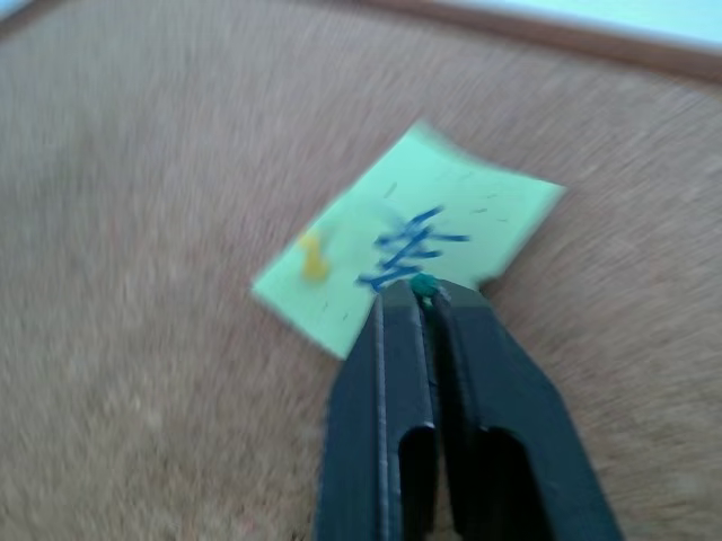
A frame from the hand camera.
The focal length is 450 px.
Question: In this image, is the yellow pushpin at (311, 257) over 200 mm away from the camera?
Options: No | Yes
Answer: No

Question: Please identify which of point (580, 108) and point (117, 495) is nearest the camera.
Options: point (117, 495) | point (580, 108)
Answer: point (117, 495)

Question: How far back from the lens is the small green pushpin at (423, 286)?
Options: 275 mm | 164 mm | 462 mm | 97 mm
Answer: 97 mm

